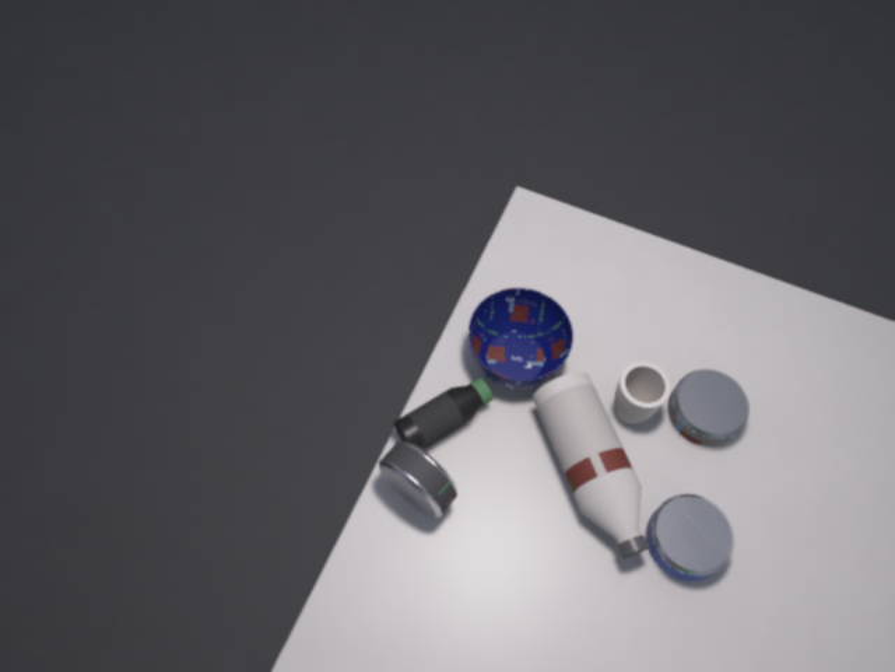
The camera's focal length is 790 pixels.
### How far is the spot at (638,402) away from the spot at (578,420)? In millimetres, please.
Around 68 millimeters

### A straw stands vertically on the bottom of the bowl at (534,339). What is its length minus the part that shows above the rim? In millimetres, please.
Around 61 millimeters

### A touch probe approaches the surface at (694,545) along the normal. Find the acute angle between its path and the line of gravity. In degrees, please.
Around 0 deg

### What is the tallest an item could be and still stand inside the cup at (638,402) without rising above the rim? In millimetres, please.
Around 67 millimeters

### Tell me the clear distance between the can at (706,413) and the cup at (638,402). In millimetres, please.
Around 17 millimeters

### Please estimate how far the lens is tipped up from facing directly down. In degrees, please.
Around 28 deg

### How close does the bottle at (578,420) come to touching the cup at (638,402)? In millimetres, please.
Around 17 millimeters

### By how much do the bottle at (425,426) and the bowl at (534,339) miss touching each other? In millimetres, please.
Around 6 millimeters

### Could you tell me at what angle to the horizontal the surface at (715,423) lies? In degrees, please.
Around 0 deg

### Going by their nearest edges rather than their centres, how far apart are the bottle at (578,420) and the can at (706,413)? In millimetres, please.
Around 78 millimeters

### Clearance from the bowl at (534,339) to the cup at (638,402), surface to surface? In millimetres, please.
Around 60 millimeters

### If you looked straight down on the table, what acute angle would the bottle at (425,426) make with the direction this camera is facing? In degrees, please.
Around 54 deg

